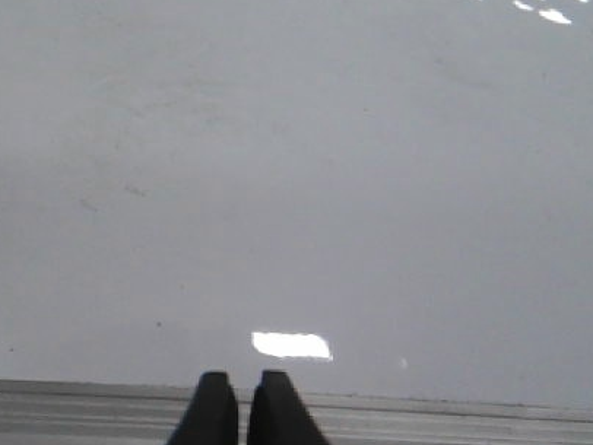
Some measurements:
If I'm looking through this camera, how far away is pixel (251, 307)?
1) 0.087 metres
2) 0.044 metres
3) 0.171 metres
3
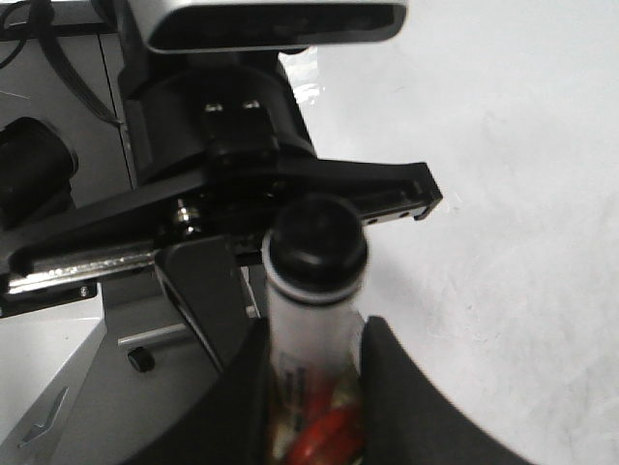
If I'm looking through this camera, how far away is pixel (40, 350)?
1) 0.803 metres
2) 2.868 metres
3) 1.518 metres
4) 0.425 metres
4
